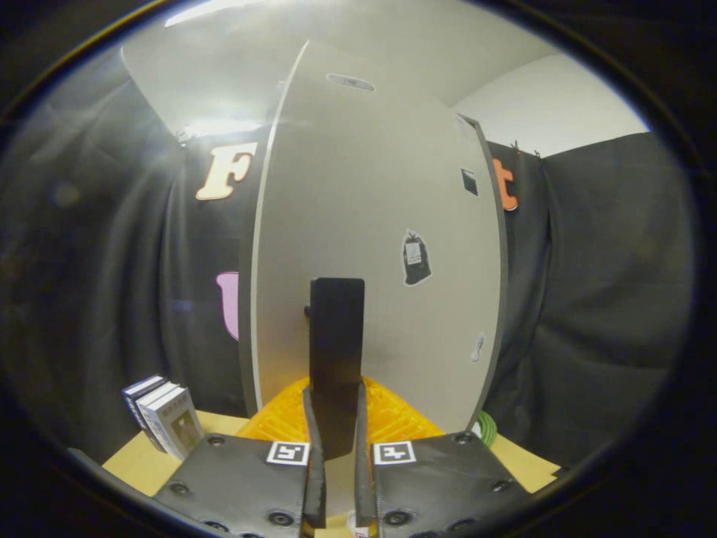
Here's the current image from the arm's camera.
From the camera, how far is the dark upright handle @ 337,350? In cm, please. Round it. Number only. 12
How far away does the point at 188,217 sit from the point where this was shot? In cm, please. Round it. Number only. 70
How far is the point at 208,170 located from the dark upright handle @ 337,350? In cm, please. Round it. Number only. 94
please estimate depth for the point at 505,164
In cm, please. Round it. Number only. 82
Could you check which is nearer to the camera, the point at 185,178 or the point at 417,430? point at 417,430
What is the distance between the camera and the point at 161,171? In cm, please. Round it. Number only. 63
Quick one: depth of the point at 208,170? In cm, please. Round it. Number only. 72
